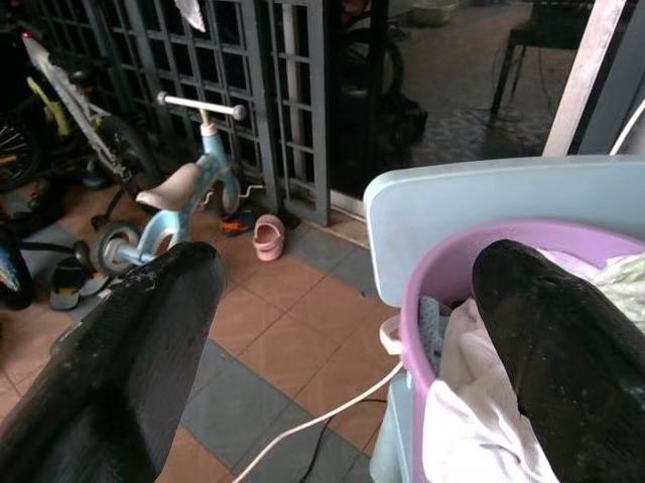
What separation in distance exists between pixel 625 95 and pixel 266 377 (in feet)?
3.082

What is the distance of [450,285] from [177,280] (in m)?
0.424

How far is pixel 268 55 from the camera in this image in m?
1.175

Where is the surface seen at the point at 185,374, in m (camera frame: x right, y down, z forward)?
(-0.027, 0.026, 0.079)

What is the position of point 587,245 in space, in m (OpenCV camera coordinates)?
(0.296, 0.008, 0.468)

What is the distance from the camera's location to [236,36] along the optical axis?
1.216 meters

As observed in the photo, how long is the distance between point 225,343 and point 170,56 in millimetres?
984

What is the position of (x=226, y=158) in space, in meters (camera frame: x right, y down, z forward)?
(-0.327, -0.259, 1.349)

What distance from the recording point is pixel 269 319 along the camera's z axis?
1.134 meters

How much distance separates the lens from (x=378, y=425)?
911 mm

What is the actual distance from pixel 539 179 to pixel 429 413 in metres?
0.313

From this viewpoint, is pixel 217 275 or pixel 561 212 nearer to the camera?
pixel 217 275

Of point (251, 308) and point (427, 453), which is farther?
point (251, 308)

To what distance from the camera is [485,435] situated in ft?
0.876

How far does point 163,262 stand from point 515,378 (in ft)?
0.243

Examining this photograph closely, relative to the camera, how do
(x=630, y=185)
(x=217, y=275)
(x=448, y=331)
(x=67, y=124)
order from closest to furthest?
(x=217, y=275), (x=448, y=331), (x=630, y=185), (x=67, y=124)

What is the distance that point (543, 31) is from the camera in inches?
35.59

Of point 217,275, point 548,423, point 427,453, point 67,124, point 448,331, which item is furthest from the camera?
point 67,124

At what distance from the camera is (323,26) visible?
1.032 m

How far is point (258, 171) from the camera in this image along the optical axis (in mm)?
1457

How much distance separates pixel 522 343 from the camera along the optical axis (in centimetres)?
8.1

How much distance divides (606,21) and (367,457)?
3.164ft

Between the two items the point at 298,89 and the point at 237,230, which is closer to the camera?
the point at 298,89
